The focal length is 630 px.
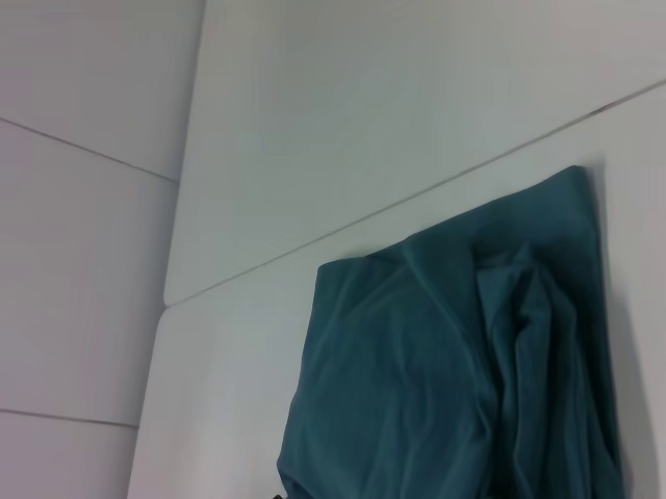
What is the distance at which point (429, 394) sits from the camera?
396 millimetres

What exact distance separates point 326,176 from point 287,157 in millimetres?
99

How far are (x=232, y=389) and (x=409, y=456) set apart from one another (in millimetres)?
347

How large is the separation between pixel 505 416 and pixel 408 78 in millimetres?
345

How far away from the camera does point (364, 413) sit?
440mm

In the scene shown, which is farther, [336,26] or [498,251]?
[336,26]

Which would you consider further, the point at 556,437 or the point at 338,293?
the point at 338,293

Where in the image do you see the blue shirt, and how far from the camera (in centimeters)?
[437, 364], 40.1 centimeters

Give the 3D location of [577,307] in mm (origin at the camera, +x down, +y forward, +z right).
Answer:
(33, 378, 142)

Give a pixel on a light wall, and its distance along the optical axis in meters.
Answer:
(94,208), 0.987 meters

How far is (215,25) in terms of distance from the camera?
3.524 ft

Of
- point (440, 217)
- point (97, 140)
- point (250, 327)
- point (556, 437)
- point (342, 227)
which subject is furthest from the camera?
point (97, 140)

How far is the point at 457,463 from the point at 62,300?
75.2cm

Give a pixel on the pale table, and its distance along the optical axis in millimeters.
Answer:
[230, 374], 712 millimeters

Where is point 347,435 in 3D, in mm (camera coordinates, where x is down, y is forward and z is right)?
(130, 449, 6)

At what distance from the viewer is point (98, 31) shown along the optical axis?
101.4 cm

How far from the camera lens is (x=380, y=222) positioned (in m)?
0.564

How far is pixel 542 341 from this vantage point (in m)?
0.354

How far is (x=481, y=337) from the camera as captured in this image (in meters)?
0.381

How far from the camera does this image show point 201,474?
70.5cm
